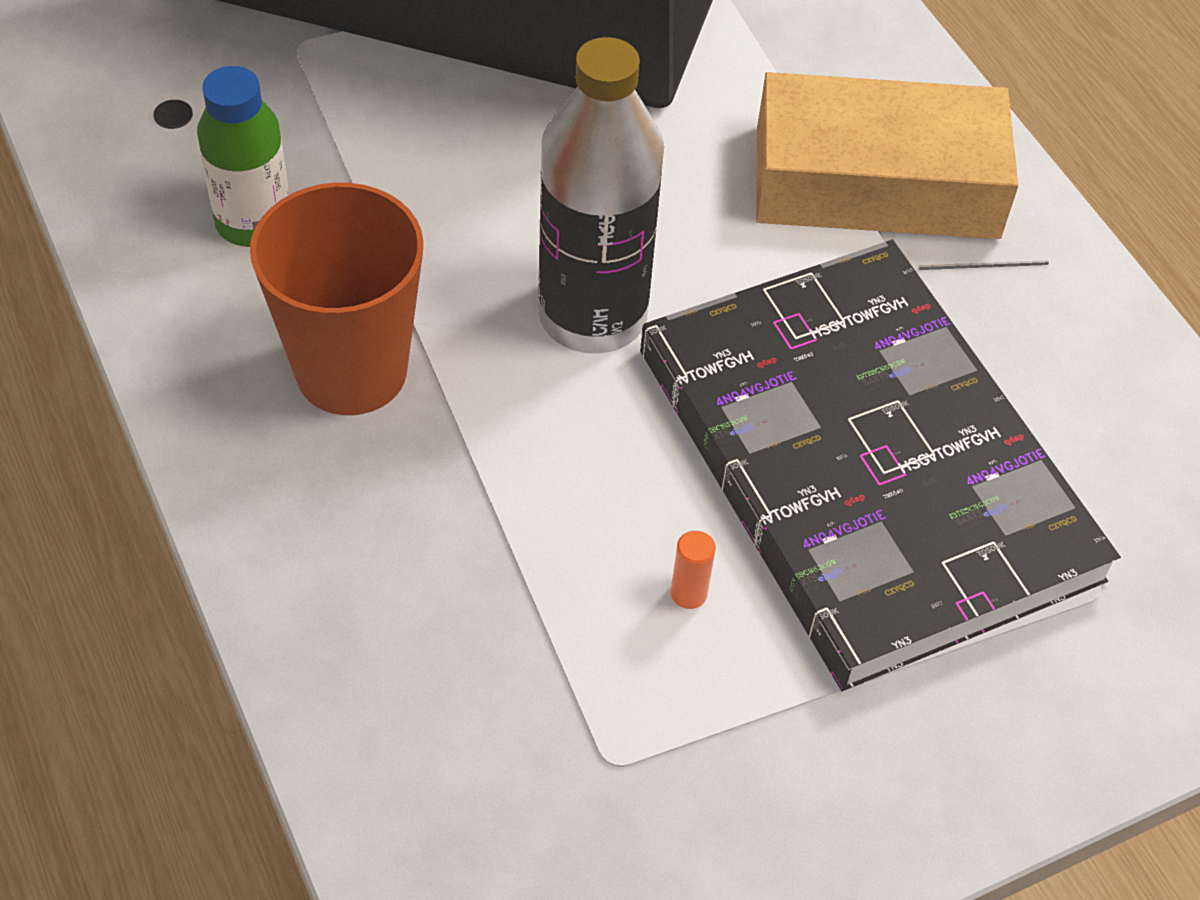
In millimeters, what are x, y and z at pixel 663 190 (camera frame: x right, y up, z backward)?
(37, 153, -1082)

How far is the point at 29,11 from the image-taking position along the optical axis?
3.776 ft

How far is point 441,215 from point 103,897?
0.733 meters

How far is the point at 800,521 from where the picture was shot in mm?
924

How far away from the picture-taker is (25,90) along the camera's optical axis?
3.646 feet

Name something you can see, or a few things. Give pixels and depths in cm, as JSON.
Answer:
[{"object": "cylinder", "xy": [692, 569], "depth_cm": 88.8}, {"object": "book", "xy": [874, 462], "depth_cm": 94.6}]

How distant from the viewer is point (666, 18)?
1028 mm

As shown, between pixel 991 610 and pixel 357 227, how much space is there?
0.378m

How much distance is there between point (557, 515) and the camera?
94.9cm

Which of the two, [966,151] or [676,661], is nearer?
[676,661]

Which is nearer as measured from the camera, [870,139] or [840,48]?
[870,139]

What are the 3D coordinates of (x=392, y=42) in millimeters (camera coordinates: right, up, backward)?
(-129, 253, -1140)

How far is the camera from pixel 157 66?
112.8 centimetres

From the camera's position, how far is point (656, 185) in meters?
0.926

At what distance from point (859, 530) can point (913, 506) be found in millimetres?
33

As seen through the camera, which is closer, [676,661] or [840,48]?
[676,661]

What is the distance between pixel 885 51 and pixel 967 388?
28.7 centimetres

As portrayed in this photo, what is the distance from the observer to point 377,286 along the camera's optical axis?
985mm
